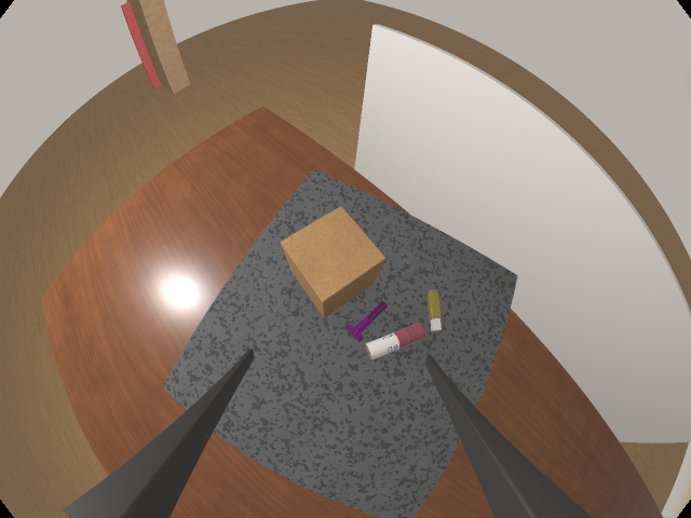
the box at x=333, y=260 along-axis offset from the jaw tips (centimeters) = 13.9
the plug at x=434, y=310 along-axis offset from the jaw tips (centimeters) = 18.8
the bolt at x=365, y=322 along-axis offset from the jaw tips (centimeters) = 17.3
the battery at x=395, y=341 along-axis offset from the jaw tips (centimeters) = 15.8
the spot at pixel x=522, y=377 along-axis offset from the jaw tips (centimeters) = 15.0
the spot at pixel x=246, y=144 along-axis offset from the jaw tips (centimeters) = 34.3
